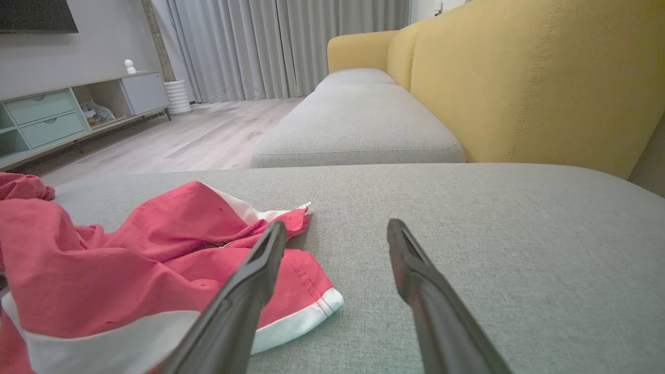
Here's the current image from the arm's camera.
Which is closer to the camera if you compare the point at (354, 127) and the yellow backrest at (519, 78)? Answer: The yellow backrest at (519, 78).
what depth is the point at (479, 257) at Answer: 23.2 centimeters.
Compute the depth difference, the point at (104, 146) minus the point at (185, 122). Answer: -48.8 centimeters.
